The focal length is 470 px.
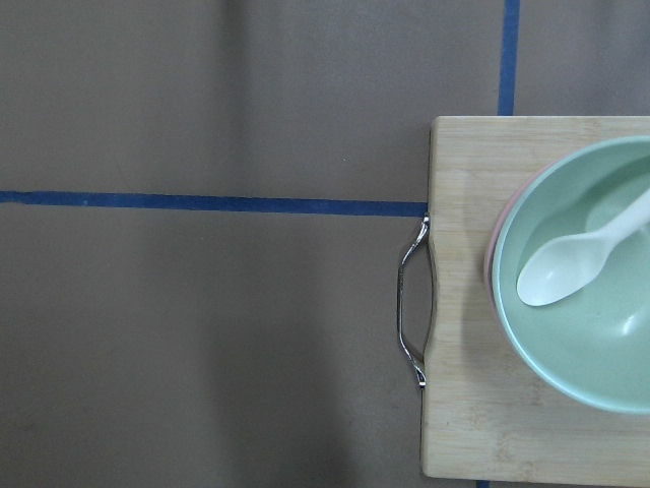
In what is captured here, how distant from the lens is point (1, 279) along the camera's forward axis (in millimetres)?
342

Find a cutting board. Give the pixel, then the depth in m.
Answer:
(457, 306), 0.308 m

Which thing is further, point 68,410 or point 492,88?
point 68,410

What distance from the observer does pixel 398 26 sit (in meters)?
0.31

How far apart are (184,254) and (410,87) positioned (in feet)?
0.64

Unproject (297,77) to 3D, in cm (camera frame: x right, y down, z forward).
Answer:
(-2.0, -11.2, 31.9)

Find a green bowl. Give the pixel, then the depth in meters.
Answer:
(587, 333), 0.278 meters

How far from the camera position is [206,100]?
0.32 m

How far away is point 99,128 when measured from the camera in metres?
0.33

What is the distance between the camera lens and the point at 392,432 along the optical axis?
0.33m

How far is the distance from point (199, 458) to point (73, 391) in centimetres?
10.5

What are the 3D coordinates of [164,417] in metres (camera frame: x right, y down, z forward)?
(-0.118, 0.127, 0.341)

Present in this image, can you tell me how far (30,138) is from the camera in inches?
13.16

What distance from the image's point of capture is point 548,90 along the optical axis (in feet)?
1.01

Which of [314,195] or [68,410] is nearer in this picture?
[314,195]

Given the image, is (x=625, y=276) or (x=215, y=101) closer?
(x=625, y=276)

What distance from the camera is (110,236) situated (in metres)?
0.34

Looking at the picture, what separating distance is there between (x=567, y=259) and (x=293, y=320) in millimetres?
178

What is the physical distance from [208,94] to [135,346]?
0.19 meters
